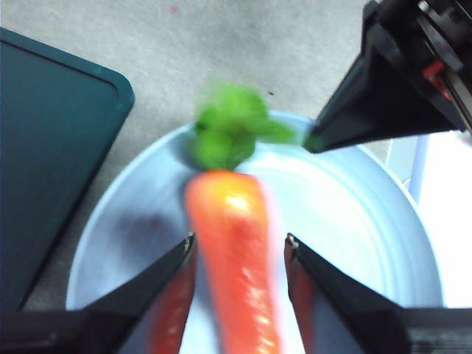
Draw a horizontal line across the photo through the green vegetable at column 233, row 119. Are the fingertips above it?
no
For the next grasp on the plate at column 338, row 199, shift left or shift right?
right
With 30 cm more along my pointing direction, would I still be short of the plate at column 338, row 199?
no
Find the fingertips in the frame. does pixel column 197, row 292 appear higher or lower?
lower
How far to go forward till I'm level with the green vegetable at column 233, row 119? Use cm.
9.4
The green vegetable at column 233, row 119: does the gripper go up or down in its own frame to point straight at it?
up
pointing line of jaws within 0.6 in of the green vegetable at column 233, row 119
no
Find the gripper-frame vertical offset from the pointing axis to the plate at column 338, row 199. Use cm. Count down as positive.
4.1
